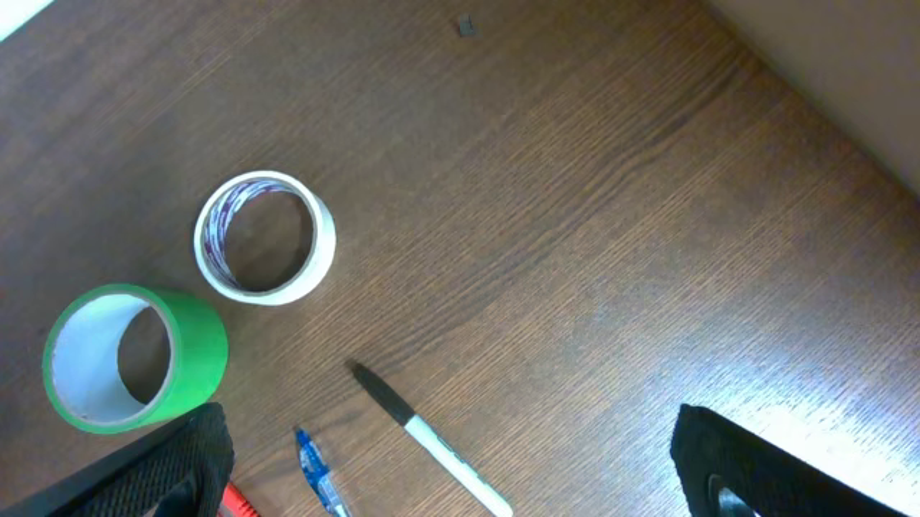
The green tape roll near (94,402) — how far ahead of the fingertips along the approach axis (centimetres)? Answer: 15.3
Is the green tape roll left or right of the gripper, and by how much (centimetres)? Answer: 22.9 to the left
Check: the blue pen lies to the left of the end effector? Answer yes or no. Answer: yes
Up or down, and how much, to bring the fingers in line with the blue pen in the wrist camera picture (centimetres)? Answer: 17.9 down
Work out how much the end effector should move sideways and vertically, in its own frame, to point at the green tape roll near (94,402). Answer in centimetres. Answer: 22.9 to the left, 13.3 down
